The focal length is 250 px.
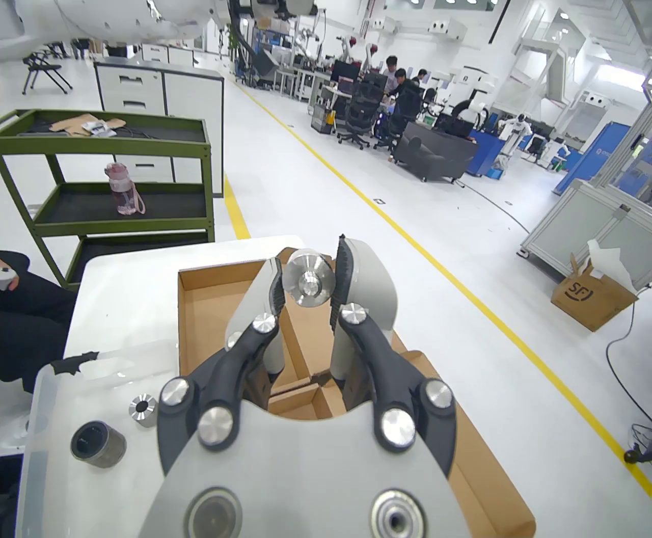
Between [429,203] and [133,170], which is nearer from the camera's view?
[133,170]

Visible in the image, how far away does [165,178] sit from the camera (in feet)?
5.966

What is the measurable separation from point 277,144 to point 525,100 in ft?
18.870

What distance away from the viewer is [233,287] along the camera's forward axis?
621mm

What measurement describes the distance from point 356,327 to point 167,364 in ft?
1.598

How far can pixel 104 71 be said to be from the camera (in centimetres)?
132.5

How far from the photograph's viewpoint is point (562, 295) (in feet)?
5.677

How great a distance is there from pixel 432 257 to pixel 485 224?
1.237 metres

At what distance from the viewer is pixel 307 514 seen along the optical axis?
0.144ft

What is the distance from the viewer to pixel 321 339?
500mm

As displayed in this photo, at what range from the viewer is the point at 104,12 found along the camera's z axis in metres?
0.350

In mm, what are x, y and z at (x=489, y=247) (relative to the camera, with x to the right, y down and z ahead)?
(1648, -109, 2256)

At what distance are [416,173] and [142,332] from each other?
3.706 m

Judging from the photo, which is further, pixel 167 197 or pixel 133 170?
pixel 133 170

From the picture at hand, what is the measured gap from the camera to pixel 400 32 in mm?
5449

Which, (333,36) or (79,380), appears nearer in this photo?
(79,380)

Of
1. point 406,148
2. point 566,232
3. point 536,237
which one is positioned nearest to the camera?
point 566,232

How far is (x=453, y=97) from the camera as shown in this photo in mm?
3132

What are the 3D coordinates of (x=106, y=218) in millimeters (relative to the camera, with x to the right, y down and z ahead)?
(-872, -170, 983)

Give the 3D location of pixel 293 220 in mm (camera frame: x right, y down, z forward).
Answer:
(-192, -306, 1928)

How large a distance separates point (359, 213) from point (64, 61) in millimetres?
6839

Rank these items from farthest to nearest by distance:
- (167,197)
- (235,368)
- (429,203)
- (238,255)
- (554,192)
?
1. (554,192)
2. (429,203)
3. (167,197)
4. (238,255)
5. (235,368)

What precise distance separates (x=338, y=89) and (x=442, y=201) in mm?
2493
